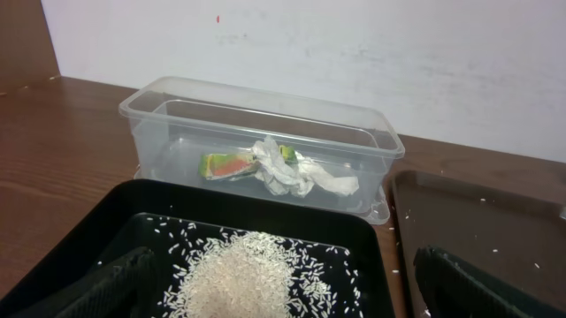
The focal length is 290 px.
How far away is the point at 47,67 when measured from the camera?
1.997 ft

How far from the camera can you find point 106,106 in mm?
541

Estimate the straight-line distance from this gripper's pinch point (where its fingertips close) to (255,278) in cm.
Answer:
19.2

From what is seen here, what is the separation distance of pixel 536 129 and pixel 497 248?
0.39m

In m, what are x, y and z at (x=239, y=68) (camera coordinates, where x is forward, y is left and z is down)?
(0.590, 0.094, -0.188)

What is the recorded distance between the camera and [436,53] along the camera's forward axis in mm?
539

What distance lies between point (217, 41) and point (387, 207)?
1.458 feet

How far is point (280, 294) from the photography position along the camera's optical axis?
0.856 ft

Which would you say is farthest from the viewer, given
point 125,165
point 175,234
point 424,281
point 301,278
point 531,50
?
point 531,50

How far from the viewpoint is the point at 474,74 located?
1.807 feet

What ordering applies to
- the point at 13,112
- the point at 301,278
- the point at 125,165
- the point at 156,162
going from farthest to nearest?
1. the point at 13,112
2. the point at 125,165
3. the point at 156,162
4. the point at 301,278

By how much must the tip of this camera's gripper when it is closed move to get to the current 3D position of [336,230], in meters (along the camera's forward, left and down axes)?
(0.219, -0.058, 0.044)

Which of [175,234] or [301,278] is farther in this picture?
[175,234]

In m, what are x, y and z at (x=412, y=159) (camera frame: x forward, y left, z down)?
(0.530, -0.236, -0.001)

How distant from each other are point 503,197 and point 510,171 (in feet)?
0.44

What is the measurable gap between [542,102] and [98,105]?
0.87 meters

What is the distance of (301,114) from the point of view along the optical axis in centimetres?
42.5

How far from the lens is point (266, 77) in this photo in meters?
0.59

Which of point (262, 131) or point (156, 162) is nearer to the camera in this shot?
point (262, 131)

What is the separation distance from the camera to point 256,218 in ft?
1.05

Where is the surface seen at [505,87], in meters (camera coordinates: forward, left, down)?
(0.557, -0.433, -0.141)

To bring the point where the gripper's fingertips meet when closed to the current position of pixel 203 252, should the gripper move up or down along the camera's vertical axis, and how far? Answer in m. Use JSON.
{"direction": "down", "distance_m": 0.060}

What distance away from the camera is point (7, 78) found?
541 millimetres

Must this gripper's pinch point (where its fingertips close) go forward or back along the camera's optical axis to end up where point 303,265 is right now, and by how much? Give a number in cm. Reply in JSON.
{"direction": "forward", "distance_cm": 19.9}

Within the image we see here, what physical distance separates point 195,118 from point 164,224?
182mm

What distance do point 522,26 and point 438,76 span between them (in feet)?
0.50
